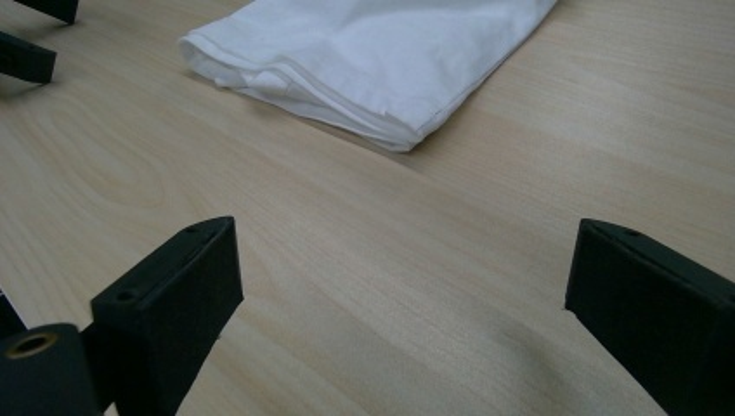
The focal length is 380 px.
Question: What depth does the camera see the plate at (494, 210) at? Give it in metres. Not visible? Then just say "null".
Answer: null

Question: Who's closer to the camera, the folded white cloth at (382, 56) or pixel (91, 39)? Not visible? Then just say "null".
Answer: The folded white cloth at (382, 56).

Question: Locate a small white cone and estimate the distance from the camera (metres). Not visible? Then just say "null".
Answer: null

